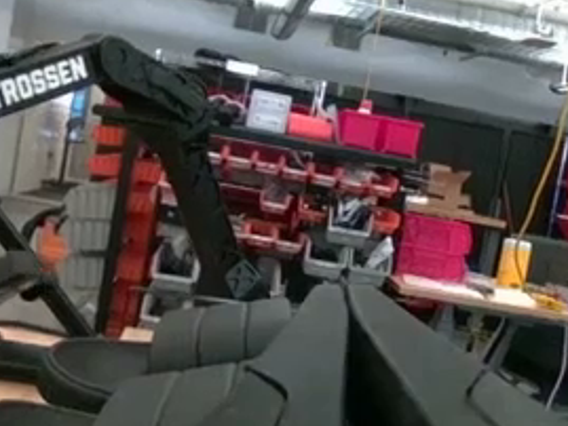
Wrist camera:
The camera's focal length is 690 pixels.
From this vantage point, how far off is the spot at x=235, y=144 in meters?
around 2.35 meters
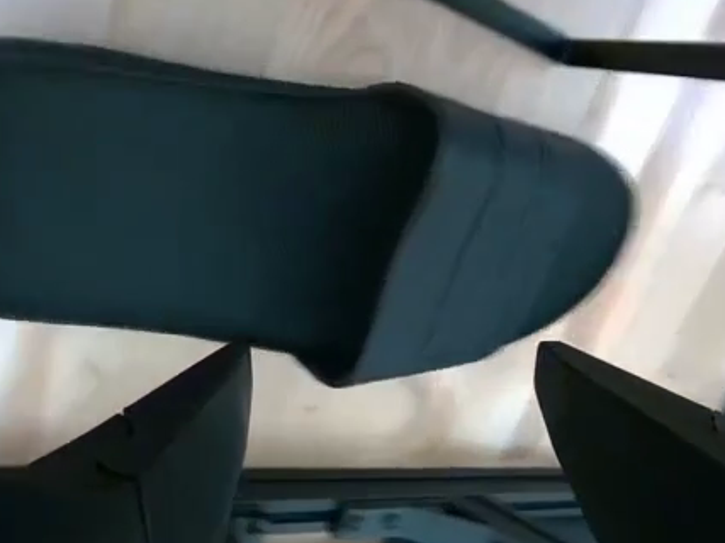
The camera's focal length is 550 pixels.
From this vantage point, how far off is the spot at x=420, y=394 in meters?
around 0.27 meters
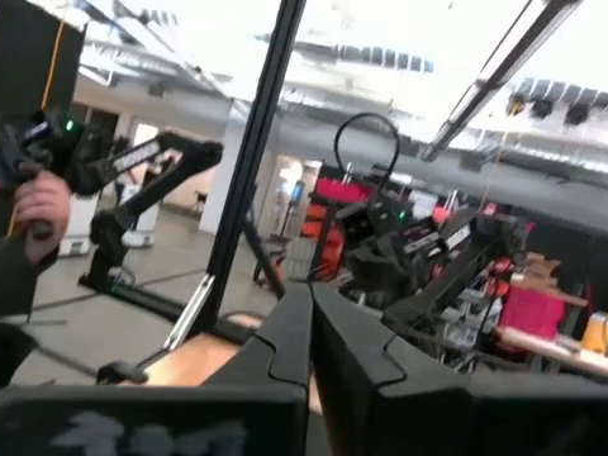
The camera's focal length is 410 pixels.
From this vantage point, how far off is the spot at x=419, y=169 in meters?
around 4.58 meters
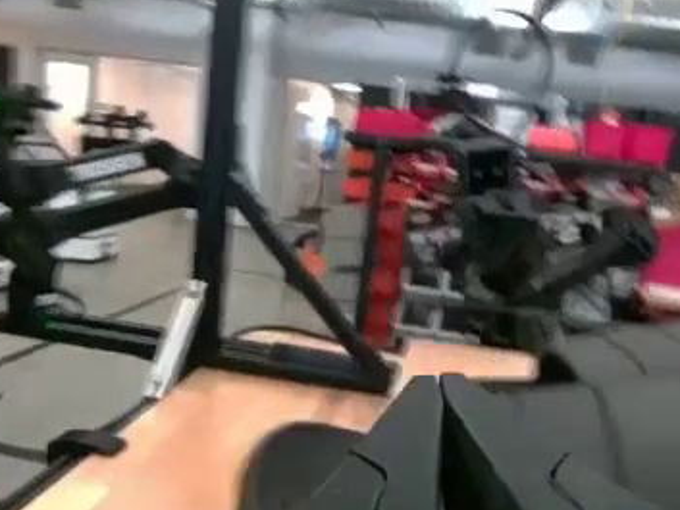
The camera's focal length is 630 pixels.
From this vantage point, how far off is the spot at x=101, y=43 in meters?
around 4.72 meters
